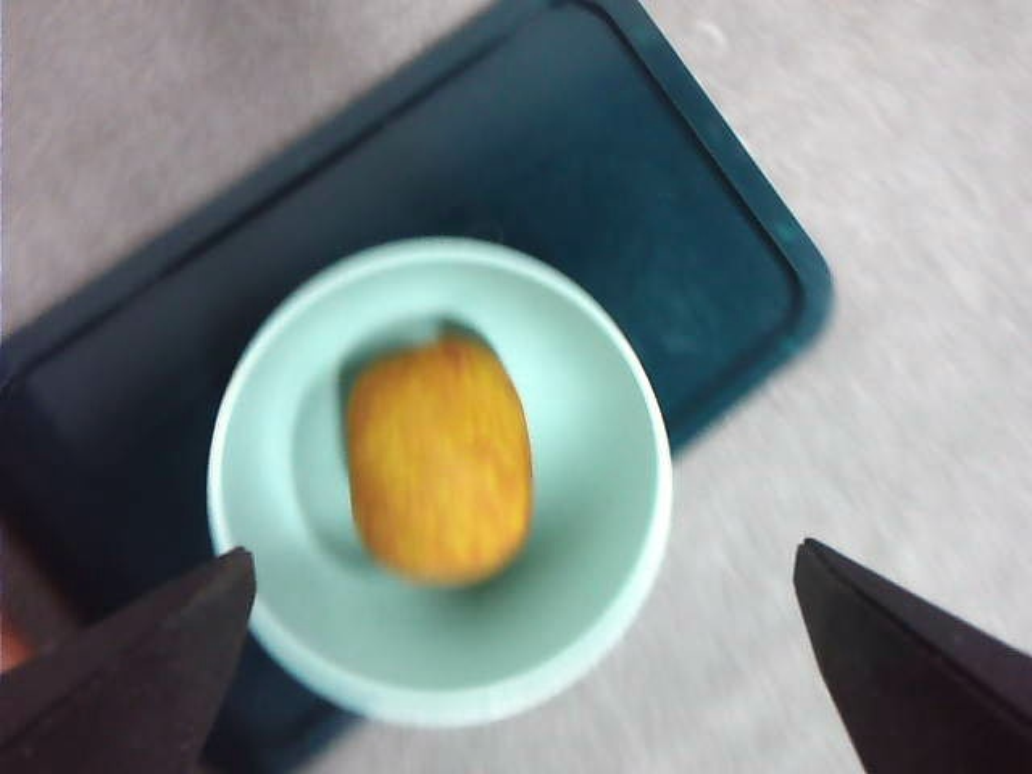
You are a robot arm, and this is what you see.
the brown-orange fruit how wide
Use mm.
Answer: 53 mm
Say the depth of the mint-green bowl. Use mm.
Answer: 213 mm
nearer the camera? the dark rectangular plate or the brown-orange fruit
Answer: the brown-orange fruit
